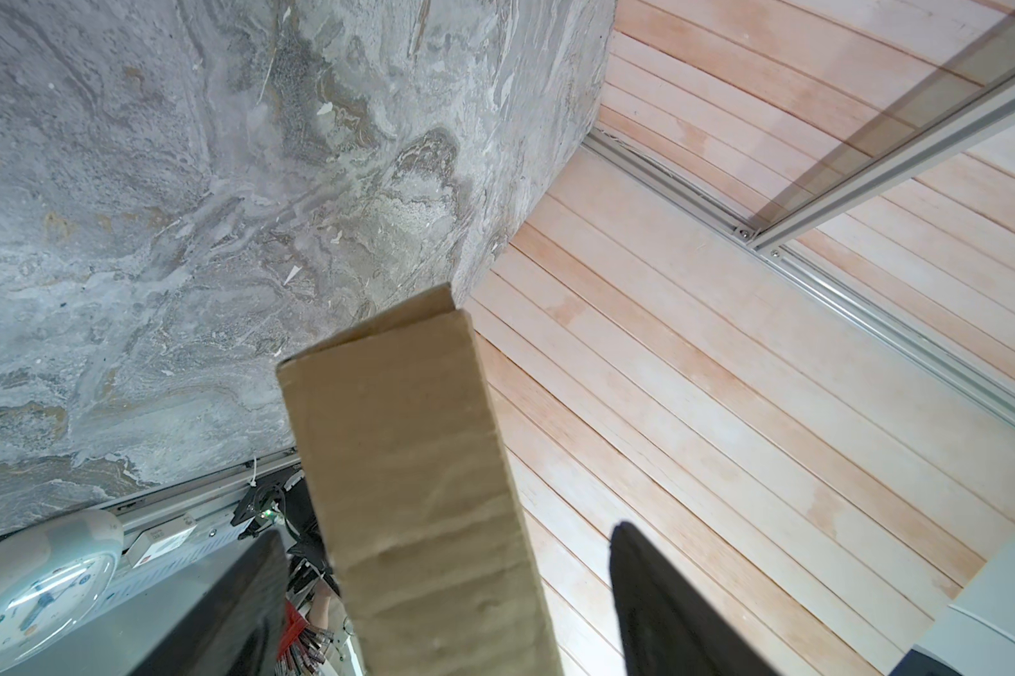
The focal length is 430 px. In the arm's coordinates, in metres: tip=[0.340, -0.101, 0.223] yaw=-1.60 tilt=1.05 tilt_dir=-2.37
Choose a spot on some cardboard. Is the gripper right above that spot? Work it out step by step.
Cardboard: at (385, 391)
Going straight down, the gripper lands at: (285, 400)
Error right in the image: about 0.018 m
Error up in the image: about -0.003 m
Image right, in the arm's axes = (cos(yaw), sin(yaw)) = (cos(-1.60), sin(-1.60)) = (-0.029, -1.000)
Image up, in the arm's axes = (-sin(yaw), cos(yaw)) = (1.000, -0.029)
Move = error right * image right + error up * image up = 0.018 * (-0.029, -1.000) + (-0.003) * (1.000, -0.029) = (-0.004, -0.018) m
Goal = tip + move = (0.340, -0.101) + (-0.004, -0.018) = (0.336, -0.119) m
Distance to move = sqrt((-0.004)^2 + (-0.018)^2) = 0.018 m
Lined up (within 0.02 m)? 0.018 < 0.02, so yes
